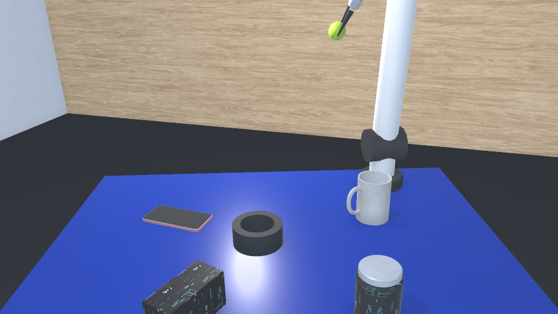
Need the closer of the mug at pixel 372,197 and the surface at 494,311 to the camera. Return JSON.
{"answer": "surface at 494,311"}
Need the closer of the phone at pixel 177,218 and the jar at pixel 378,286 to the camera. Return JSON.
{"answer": "jar"}
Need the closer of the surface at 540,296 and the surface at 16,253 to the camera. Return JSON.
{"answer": "surface at 540,296"}
